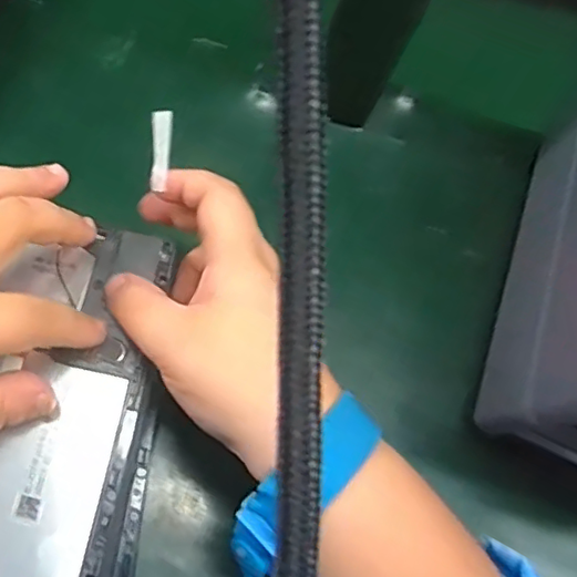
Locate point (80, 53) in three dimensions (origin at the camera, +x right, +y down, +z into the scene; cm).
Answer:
(-13.1, -15.0, 37.6)

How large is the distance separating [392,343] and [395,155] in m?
0.115

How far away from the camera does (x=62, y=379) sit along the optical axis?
0.305 meters

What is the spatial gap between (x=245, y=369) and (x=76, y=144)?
0.696ft

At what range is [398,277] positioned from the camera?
1.208ft

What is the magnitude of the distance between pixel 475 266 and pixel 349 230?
68 millimetres

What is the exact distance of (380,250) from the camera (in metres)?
0.373

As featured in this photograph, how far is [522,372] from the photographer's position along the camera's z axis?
12.44 inches

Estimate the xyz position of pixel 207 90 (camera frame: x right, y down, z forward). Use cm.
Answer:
(-5.3, -12.8, 39.9)

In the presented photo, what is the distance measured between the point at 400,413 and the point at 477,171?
152 millimetres

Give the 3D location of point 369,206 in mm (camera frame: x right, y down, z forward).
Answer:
(42, -49, 381)

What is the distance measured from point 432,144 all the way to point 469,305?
103 mm

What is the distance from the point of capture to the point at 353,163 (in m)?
0.387

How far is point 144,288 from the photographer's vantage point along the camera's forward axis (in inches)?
9.85

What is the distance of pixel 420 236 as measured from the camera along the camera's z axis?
0.380 m

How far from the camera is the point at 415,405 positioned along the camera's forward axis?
13.89 inches

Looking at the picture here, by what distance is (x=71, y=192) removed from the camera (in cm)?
37.1

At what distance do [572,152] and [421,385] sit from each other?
14.6 centimetres
